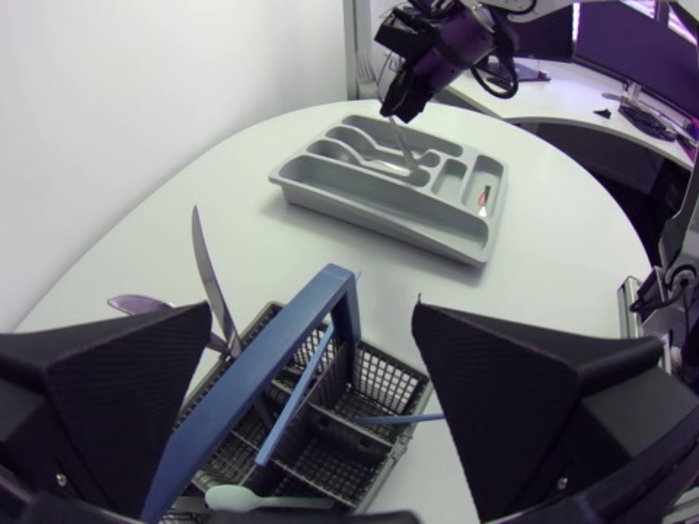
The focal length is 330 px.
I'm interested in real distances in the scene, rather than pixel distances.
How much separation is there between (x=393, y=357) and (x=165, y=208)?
0.519 meters

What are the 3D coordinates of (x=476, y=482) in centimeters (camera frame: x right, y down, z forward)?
(3.5, 5.8, 6.9)

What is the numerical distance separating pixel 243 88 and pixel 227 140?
164 millimetres

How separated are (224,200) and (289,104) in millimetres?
546

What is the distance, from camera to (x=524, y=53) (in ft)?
3.261

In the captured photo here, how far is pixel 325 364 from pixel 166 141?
0.603 metres

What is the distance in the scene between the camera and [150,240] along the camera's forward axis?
1.615 ft

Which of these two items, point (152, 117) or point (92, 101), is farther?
point (152, 117)

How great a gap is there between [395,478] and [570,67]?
2.231 m

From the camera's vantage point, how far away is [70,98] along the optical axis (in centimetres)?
35.3

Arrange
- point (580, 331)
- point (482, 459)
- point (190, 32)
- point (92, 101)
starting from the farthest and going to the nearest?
point (190, 32), point (92, 101), point (580, 331), point (482, 459)

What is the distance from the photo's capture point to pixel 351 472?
270mm

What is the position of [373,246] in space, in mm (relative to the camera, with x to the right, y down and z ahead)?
(35, -22, 479)

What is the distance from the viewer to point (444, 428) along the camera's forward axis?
30.5cm

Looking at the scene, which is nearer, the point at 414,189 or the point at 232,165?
the point at 414,189

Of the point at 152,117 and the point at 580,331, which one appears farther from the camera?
the point at 152,117

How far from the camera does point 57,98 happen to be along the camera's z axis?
329mm

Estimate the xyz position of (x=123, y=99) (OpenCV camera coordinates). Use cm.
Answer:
(-41.9, -30.2, 45.6)

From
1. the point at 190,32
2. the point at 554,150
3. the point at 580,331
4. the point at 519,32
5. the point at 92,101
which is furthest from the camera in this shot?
the point at 519,32

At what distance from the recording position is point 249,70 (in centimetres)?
73.6

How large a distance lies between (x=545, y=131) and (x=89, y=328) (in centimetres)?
241.5

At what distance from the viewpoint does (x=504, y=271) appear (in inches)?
17.39

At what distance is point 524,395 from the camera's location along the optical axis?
56 millimetres
